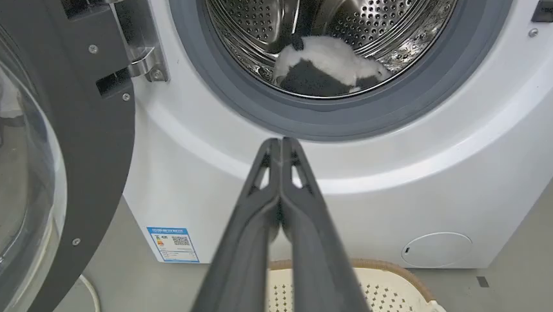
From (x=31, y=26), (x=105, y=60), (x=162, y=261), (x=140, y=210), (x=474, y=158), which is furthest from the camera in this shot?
(x=162, y=261)

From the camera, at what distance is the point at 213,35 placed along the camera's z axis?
357mm

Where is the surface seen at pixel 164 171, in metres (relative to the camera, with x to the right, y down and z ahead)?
(-0.156, 0.021, 0.445)

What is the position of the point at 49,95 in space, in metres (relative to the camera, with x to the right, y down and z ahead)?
(-0.185, -0.049, 0.254)

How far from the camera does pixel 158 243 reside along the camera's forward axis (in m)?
0.571

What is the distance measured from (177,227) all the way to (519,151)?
50.5 centimetres

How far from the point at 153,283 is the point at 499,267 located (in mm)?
654

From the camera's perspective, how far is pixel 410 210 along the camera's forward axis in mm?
466

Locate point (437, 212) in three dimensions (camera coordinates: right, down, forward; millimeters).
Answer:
(237, 84, 465)

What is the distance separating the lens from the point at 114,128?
12.48 inches

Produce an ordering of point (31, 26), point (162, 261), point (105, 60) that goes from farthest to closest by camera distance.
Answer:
point (162, 261) → point (105, 60) → point (31, 26)

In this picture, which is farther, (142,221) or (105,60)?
(142,221)

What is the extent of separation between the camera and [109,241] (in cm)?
68.2

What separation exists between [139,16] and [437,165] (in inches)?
15.55

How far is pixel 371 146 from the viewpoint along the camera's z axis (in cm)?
41.4

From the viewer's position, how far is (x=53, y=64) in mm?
249

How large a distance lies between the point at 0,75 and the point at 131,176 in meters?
0.244

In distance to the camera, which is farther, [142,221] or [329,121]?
[142,221]

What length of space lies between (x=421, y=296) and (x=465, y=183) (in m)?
0.162

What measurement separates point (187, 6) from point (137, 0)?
49mm

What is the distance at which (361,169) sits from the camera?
1.445 feet

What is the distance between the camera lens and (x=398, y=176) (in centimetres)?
43.1

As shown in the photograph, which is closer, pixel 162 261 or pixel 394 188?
pixel 394 188
